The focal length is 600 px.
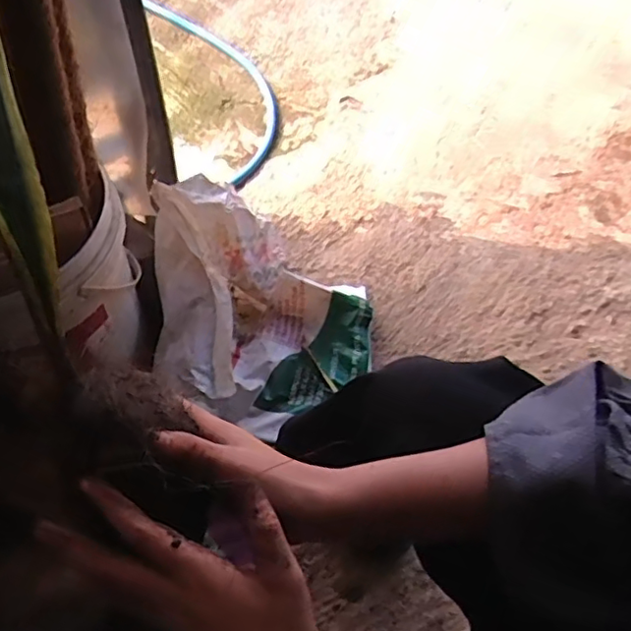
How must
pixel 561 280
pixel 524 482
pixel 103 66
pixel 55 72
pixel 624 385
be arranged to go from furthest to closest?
1. pixel 561 280
2. pixel 103 66
3. pixel 55 72
4. pixel 624 385
5. pixel 524 482

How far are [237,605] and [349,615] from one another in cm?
59.7

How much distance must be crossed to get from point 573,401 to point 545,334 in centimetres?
76.9

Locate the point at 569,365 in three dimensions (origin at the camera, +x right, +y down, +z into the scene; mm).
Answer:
(440, 96, 1111)

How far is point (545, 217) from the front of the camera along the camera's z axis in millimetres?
1294

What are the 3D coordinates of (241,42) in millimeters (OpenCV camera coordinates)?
(-185, -631, 1528)

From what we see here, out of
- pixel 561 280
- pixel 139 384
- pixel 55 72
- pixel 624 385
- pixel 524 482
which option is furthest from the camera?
pixel 561 280

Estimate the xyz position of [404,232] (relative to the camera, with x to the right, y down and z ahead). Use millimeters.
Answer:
(170, -155, 1261)

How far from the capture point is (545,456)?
0.38m

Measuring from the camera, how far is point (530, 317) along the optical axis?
46.00 inches

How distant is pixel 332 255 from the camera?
1.21 m

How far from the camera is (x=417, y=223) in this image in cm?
127.9

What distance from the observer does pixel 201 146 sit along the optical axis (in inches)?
54.19

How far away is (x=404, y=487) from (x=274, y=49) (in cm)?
141.2

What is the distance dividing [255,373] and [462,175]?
67.0cm

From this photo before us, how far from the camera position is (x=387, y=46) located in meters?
1.58

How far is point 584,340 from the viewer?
114.5cm

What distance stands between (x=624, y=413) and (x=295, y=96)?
1230 millimetres

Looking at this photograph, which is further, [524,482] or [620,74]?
[620,74]

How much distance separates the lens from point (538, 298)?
47.12 inches

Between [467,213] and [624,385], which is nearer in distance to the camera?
[624,385]

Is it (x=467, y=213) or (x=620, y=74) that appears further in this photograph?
(x=620, y=74)

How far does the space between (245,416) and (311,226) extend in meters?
0.45
